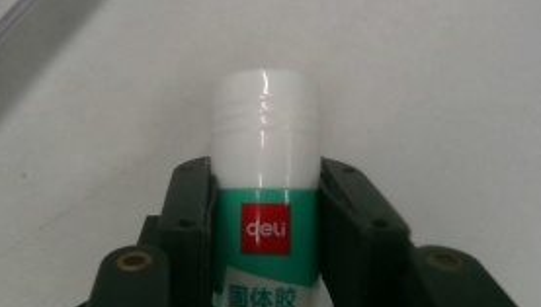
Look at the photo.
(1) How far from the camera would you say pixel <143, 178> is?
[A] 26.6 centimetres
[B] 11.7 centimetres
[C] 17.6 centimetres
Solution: B
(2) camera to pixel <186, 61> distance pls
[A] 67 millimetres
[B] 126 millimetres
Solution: B
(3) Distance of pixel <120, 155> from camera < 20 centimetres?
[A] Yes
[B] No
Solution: A
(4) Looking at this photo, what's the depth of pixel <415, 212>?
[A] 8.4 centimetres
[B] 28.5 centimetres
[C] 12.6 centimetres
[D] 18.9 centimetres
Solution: C
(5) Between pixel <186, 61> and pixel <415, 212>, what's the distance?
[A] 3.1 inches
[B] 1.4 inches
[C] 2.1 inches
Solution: A
